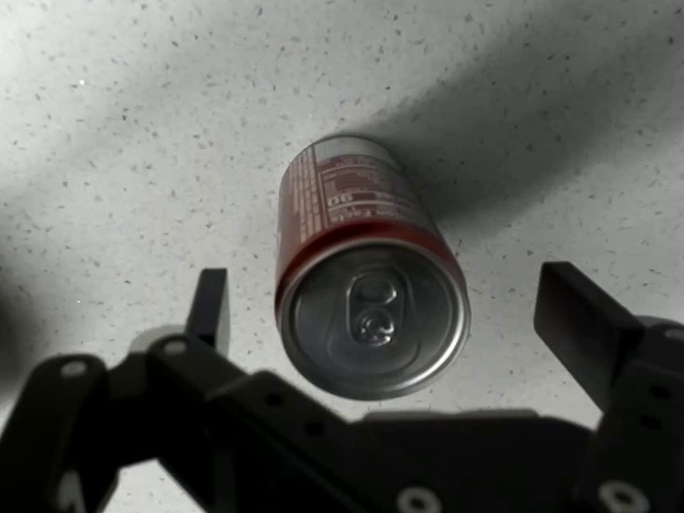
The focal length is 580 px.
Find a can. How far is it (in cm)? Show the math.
Pixel: (369, 295)
Edges: (277, 267), (460, 267)
Size in pixels = 460 - 277 = 183 px
True size: about 5.0 cm
Distance = focal length * true size / size in pixels = 580 * 5.0 / 183 = 15.8 cm
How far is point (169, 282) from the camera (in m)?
0.270
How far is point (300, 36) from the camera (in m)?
0.223
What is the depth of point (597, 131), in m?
0.236
